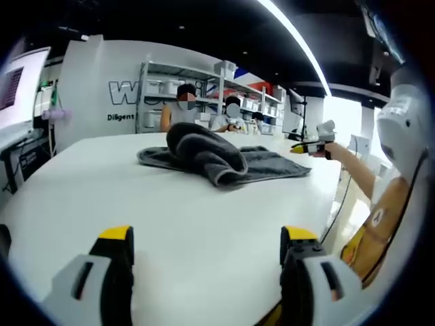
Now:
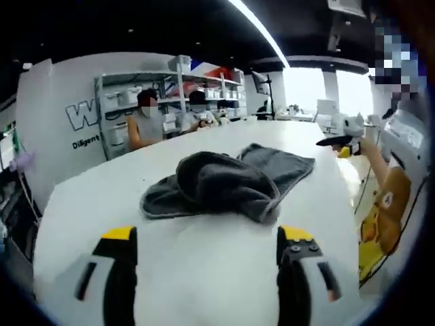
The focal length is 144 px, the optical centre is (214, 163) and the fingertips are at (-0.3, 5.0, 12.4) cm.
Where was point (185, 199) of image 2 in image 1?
[171, 157]
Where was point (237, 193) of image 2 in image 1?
[203, 154]
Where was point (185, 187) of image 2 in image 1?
[172, 147]
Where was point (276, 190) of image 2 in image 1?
[246, 168]
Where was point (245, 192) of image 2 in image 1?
[210, 156]
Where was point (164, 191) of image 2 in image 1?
[161, 152]
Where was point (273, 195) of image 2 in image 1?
[240, 170]
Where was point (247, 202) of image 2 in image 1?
[208, 164]
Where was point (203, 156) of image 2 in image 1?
[193, 127]
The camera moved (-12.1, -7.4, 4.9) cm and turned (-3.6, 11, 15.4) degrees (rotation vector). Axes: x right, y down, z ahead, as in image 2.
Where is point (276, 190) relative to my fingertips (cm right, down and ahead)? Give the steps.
Match in image 1: (246, 168)
Lens distortion: too large to triangulate
Depth by eye ≈ 27.3 cm
Right of the camera ≈ 12.9 cm
Down from the camera ≈ 5.5 cm
Offset = (right, down, depth) − fingertips = (12.9, 5.5, 27.3) − (-0.3, 5.0, 12.4) = (13.2, 0.5, 14.9) cm
If I closed now, would that point be between the fingertips? no
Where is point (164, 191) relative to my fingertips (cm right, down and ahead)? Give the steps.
Match in image 1: (161, 152)
Lens distortion: small
Without the rotation = (161, 152) rotated by (3.6, -11, -15.4) degrees = (124, 161)
Parallax in x = 124 − 164 = -40 px
Pixels from centre = 124 − 214 = -90 px
Depth = (focal length × move right − pixels from centre × move ahead) / parallax = (144 × (-12.1) − (-90) × 4.9) / (-40) = (-1742.4 − (-441)) / (-40) = -1301.4 / (-40) = 32.5 cm
Right of the camera ≈ -11.9 cm
Down from the camera ≈ 6.7 cm
Offset = (right, down, depth) − fingertips = (-11.9, 6.7, 32.5) − (-0.3, 5.0, 12.4) = (-11.6, 1.7, 20.1) cm
If I closed now, would that point be between the fingertips? no
